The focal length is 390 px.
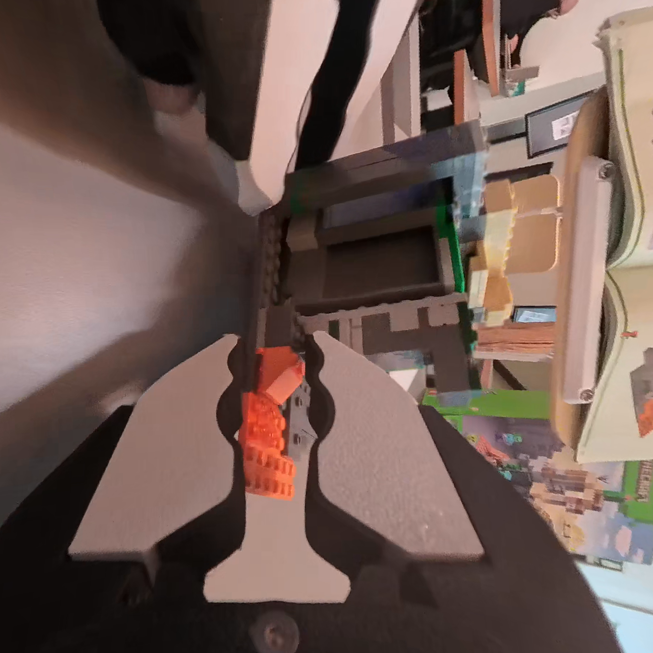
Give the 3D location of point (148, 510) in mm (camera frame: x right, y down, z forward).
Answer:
(-32, 33, 62)

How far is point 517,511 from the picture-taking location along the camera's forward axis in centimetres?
7.2

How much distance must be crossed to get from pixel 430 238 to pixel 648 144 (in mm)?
294

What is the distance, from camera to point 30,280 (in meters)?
0.091

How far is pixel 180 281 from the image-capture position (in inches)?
5.54

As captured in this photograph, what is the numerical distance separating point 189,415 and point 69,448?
0.043 meters

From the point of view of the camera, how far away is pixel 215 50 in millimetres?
77

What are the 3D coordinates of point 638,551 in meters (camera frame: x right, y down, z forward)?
(0.374, 0.281, 0.504)

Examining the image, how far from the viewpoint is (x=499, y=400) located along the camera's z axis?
55.8 cm

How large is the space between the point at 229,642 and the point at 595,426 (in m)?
0.448

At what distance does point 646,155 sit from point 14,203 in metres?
0.416

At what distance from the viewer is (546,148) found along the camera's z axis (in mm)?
2531

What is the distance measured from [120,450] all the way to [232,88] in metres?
0.082

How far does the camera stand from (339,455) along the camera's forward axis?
79 millimetres

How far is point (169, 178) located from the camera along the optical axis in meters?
0.138

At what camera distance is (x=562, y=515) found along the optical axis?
52.1 centimetres

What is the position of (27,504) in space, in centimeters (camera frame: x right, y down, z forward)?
(-5.4, 3.2, 6.0)
